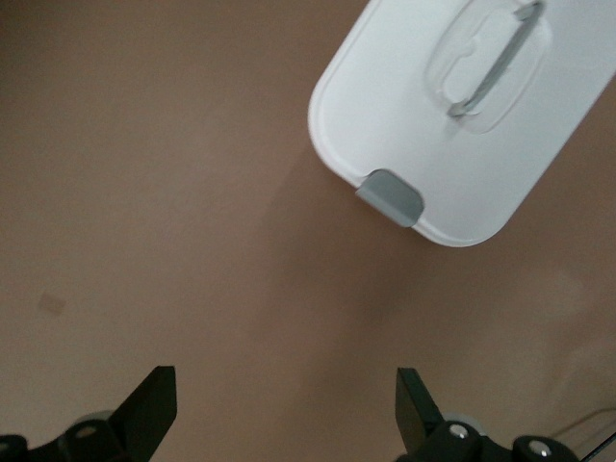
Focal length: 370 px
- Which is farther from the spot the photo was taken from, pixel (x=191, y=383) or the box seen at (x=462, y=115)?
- Pixel (x=191, y=383)
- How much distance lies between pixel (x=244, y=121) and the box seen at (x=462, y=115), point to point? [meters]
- About 0.255 meters
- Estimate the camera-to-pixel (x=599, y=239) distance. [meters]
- About 0.557 meters
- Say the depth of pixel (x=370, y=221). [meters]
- About 0.508 meters
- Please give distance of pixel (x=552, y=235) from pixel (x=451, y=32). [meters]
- About 0.358 meters
